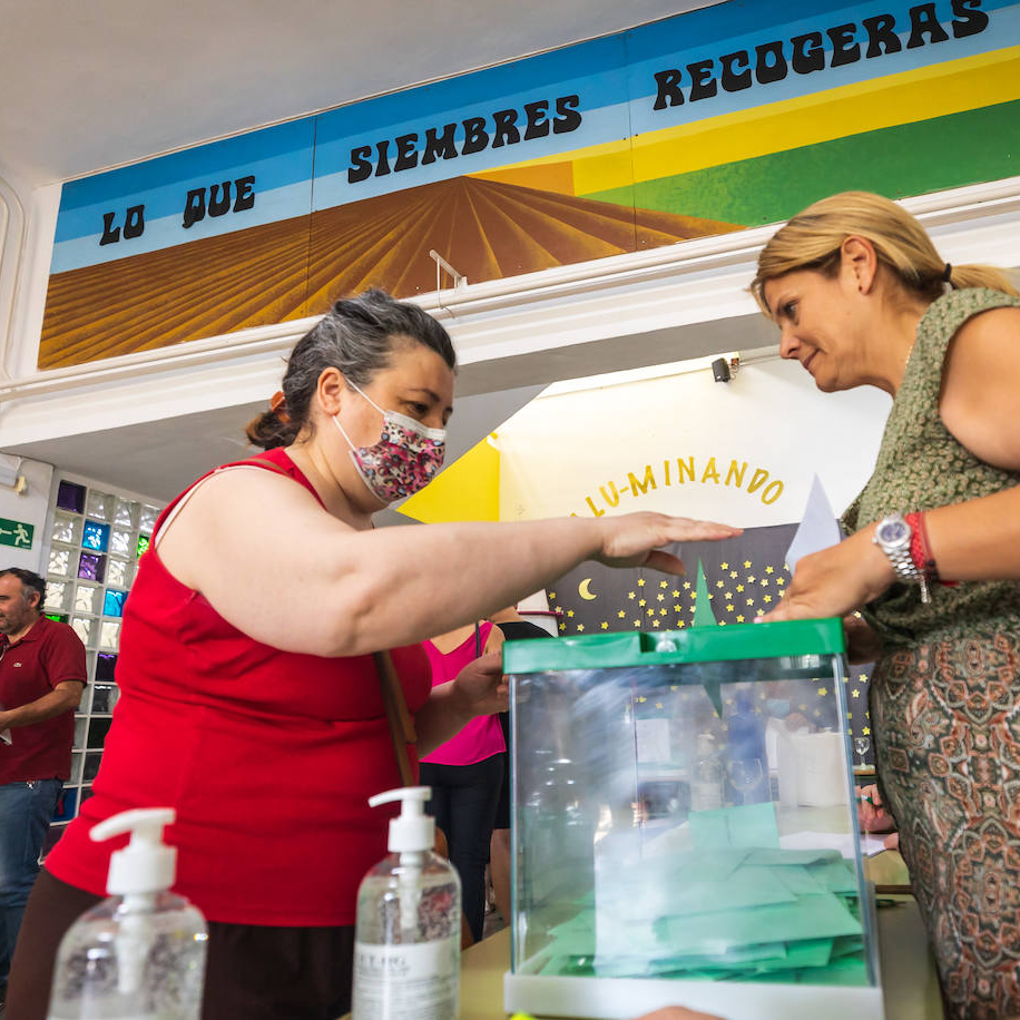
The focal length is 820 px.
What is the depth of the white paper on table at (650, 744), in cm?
75.9
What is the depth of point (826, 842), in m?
0.72
